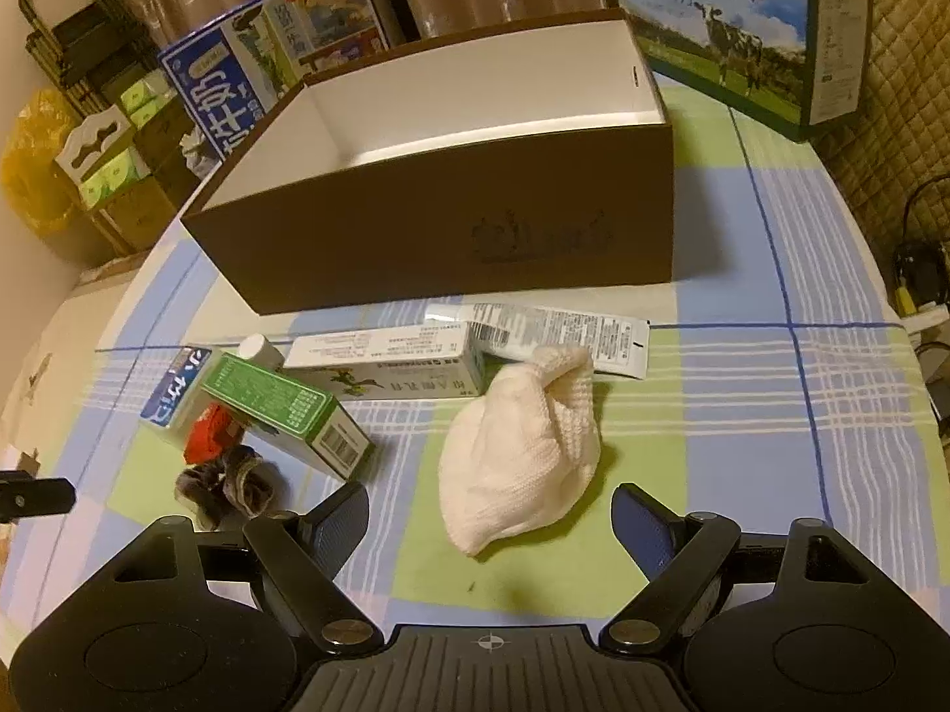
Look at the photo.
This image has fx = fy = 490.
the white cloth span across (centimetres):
8.4
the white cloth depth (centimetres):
21.3
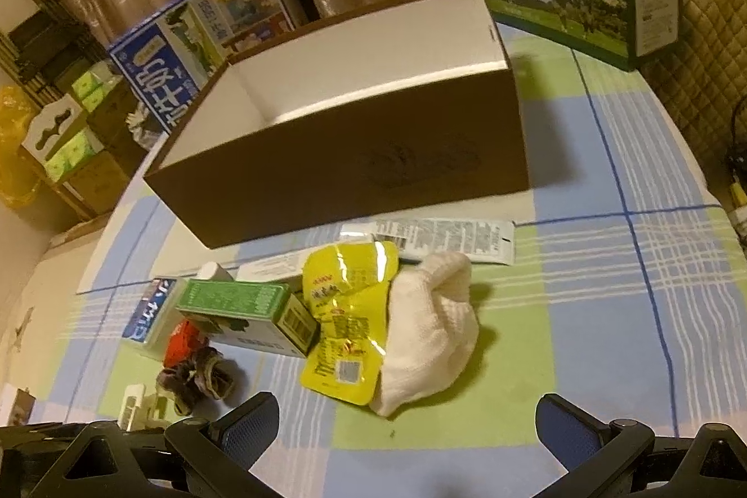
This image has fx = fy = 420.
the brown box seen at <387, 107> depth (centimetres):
27.7
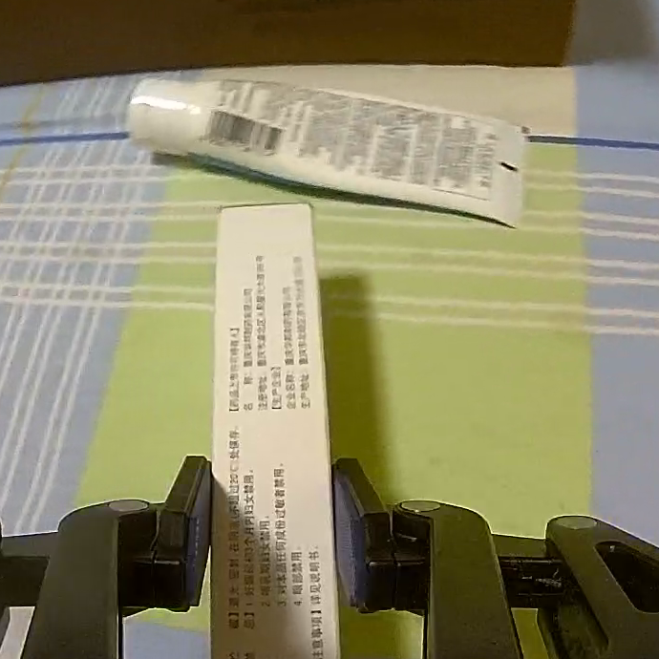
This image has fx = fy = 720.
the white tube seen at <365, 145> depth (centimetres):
24.2
